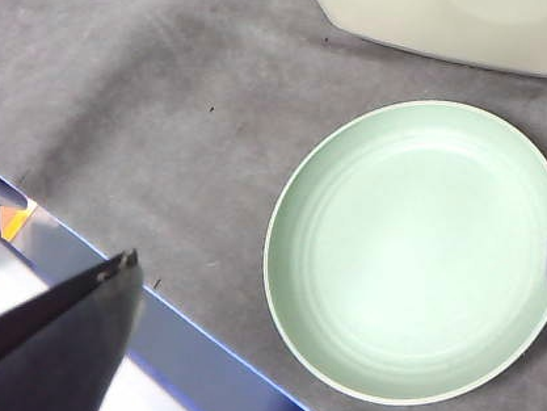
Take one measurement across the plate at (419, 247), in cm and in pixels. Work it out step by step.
Actual span ≈ 20.2 cm
Edges: (375, 404), (452, 102)
Span in the image = √((452 − 375)² + (404 − 102)²) = 312 px
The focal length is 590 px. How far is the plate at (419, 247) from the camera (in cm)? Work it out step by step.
Distance = focal length × actual span ÷ span in the image = 590 × 20.2 ÷ 312 = 38.2 cm
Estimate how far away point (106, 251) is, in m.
0.49
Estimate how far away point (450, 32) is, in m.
0.40
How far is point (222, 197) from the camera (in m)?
0.48
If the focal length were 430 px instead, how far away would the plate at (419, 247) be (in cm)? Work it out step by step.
Distance = focal length × actual span ÷ span in the image = 430 × 20.2 ÷ 312 = 27.8 cm
